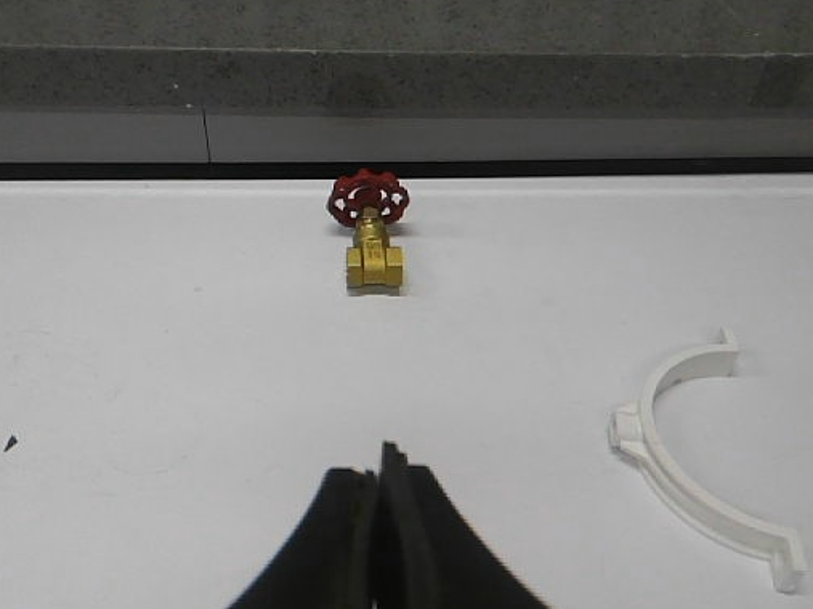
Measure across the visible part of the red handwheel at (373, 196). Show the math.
Real size: about 5.2 cm
Edges: (328, 200), (408, 193)
Size in pixels = sqrt((408 - 328)^2 + (200 - 193)^2) = 80 px
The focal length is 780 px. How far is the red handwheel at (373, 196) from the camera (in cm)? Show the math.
Distance = focal length * real size / size in pixels = 780 * 5.2 / 80 = 50.7 cm
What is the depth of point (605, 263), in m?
0.508
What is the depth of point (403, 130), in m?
0.551
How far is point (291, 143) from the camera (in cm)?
55.2
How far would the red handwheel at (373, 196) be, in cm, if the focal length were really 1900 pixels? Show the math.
Distance = focal length * real size / size in pixels = 1900 * 5.2 / 80 = 123.5 cm
